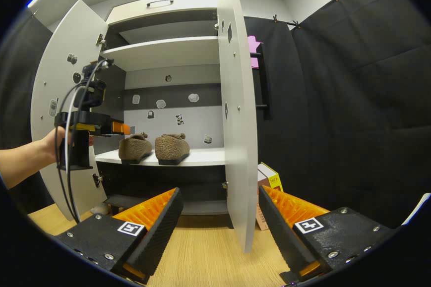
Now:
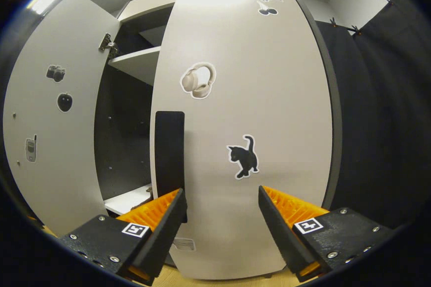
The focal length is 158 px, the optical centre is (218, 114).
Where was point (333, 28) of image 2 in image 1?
[273, 23]
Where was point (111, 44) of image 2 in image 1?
[103, 41]
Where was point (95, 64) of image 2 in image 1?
[93, 54]
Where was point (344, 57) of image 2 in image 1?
[278, 47]
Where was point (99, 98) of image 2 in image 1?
[95, 77]
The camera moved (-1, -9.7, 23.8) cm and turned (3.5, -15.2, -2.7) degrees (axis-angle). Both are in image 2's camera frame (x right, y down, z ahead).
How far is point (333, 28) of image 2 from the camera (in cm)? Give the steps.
Same point in image 1: (273, 23)
Lens distortion: too large to triangulate
Depth ≈ 66.8 cm
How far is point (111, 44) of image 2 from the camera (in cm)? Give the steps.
Same point in image 1: (103, 41)
Lens distortion: too large to triangulate
Depth ≈ 32.5 cm
